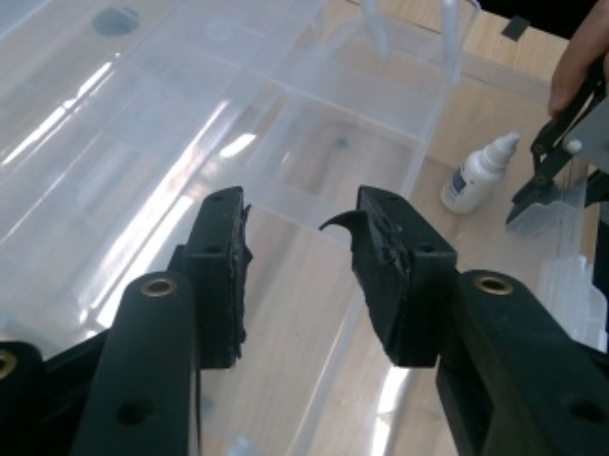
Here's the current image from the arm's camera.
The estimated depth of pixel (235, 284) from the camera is 8.3 cm.
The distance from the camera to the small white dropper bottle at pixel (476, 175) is 32.3 cm.
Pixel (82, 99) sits 37.3 cm from the camera.
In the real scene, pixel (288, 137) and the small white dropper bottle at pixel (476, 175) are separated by 16.3 cm, point to point.
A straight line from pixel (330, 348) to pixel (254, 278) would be 7.6 cm long.
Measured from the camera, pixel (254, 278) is 31.3 cm away.
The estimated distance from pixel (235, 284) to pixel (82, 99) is 37.3 cm.
